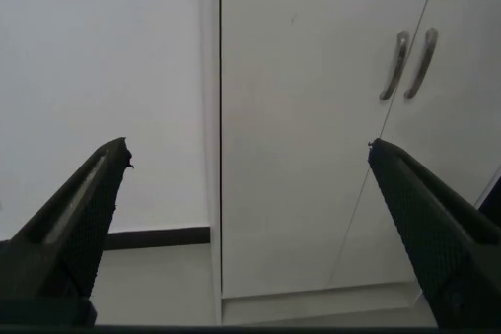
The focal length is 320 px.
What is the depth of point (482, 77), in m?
0.390
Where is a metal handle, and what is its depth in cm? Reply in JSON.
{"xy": [404, 34], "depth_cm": 34.6}
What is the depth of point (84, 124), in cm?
62.3
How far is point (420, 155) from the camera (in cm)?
45.0
